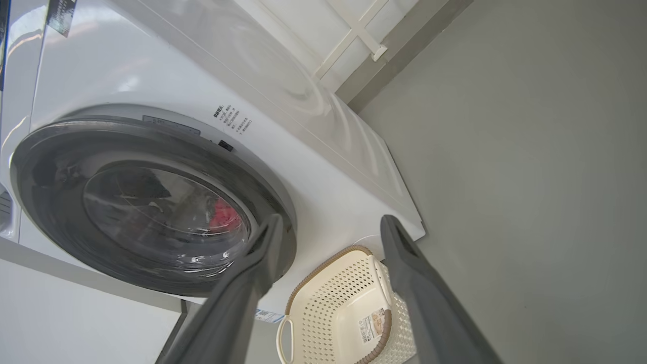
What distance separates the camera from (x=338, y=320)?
2.204 ft

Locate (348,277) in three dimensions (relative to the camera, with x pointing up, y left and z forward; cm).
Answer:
(-18.8, -6.6, 62.5)

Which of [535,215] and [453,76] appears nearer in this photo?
[535,215]

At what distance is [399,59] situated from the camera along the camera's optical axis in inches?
40.75

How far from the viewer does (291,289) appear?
0.687 metres

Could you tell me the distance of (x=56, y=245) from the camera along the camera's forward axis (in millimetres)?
454

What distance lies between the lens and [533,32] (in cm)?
62.0

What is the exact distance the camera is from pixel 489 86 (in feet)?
2.147

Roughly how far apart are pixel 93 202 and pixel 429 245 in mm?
692

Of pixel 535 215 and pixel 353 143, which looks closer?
pixel 535 215

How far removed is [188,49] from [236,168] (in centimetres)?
16.0

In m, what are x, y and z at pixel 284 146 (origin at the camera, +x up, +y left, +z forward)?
(0.089, 0.059, 0.385)

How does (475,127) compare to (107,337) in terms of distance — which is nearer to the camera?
(475,127)

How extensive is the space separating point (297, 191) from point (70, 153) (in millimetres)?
331

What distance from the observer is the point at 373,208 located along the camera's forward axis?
490 millimetres

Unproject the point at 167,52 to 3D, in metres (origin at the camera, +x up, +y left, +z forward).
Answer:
(0.183, 0.187, 0.293)

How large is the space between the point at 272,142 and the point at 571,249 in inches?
19.56

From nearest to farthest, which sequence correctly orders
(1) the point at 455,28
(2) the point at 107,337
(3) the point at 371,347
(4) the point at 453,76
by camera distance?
(3) the point at 371,347 < (4) the point at 453,76 < (1) the point at 455,28 < (2) the point at 107,337

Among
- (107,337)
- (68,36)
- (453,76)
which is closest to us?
(68,36)

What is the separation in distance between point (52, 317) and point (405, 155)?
2160mm

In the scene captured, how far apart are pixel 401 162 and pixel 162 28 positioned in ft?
2.186

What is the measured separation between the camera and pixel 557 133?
18.39 inches

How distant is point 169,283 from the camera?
59.0cm
